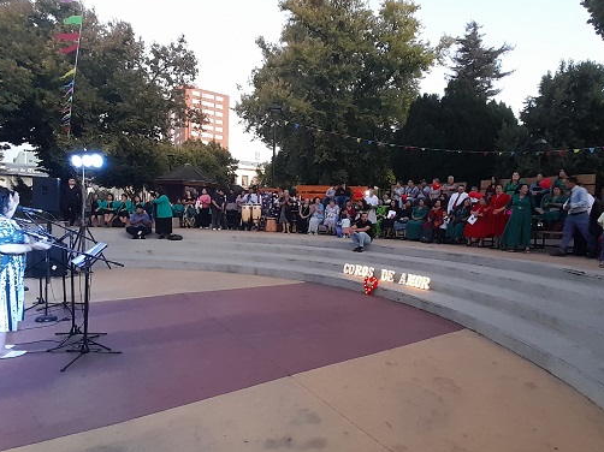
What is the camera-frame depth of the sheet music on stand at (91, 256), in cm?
458.8
